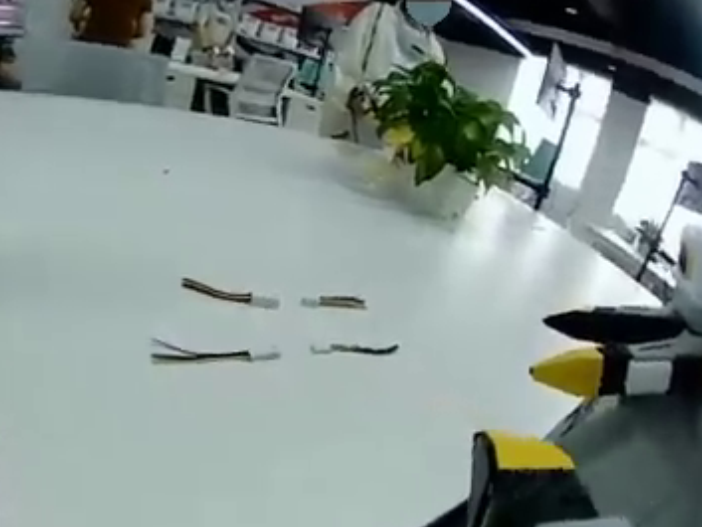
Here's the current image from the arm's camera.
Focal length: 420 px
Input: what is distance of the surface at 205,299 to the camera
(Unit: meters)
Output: 0.36 m
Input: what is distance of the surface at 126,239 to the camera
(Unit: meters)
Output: 0.39 m
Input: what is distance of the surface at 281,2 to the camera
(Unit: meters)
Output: 5.32 m
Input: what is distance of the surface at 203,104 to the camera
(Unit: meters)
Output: 3.01 m
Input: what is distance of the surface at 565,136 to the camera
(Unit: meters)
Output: 2.11 m
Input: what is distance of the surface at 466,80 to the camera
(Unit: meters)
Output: 6.28 m
